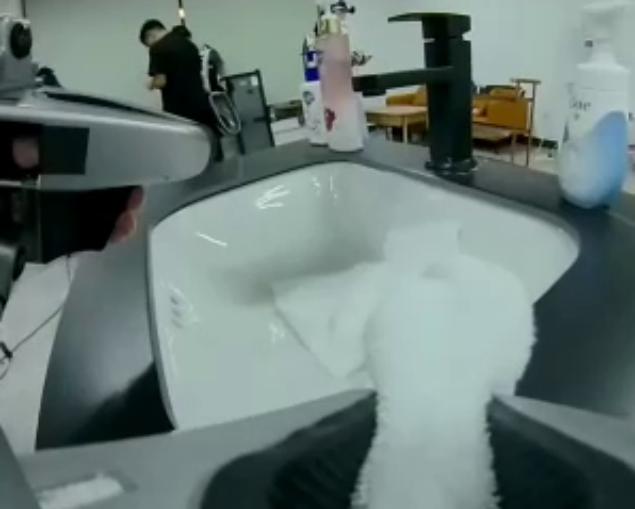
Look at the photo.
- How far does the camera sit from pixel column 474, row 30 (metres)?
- approx. 2.894m
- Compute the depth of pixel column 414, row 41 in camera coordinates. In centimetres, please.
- approx. 373.6cm
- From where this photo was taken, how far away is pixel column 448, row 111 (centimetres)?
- approx. 31.0cm
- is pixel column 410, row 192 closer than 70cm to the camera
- yes
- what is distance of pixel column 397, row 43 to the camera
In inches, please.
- approx. 158.4in
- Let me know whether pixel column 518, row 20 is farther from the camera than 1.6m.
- yes
